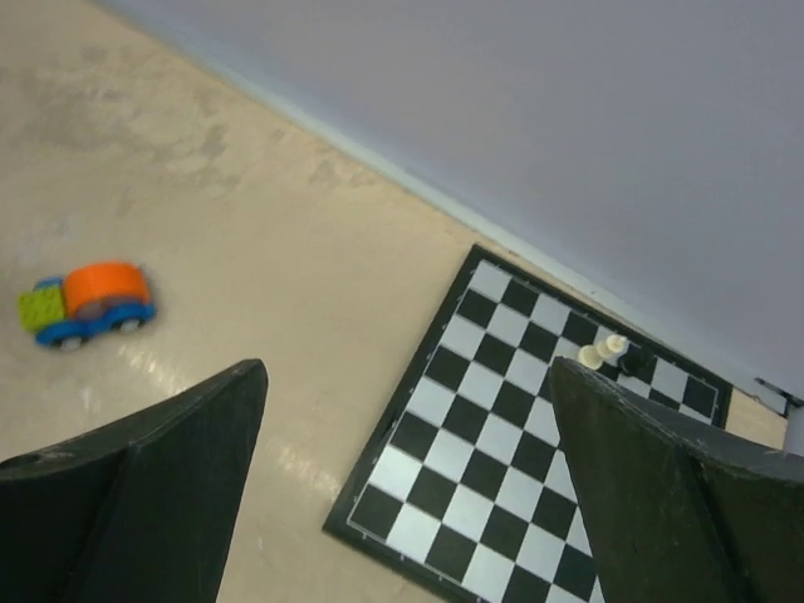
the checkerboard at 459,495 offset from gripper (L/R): right 42 mm
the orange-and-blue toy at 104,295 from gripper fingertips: 362 mm
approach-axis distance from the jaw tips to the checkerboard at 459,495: 68 mm
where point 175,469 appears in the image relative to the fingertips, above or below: below
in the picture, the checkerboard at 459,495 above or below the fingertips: below
